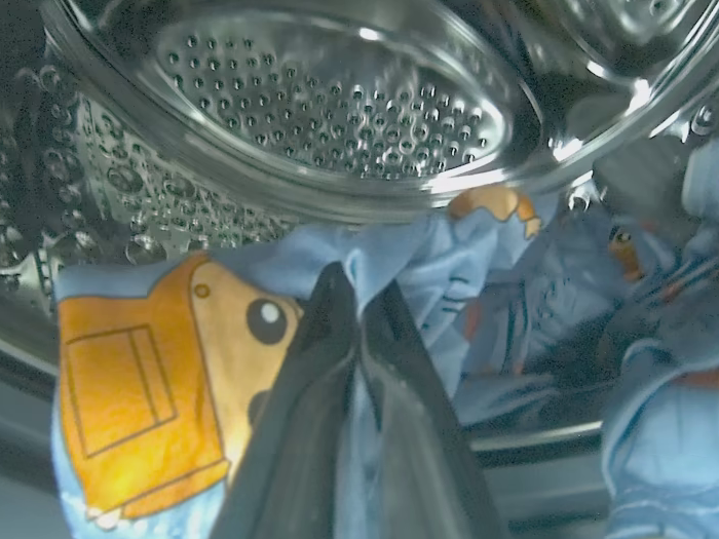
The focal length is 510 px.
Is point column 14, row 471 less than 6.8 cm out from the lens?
no
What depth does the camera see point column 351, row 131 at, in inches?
The depth is 15.4 in.
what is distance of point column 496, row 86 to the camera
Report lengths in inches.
Depth: 14.0 in.
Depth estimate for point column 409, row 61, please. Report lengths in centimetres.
Estimated at 35.0 cm.
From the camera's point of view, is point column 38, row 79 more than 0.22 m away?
yes
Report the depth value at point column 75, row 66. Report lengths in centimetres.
Roughly 34.2 cm.
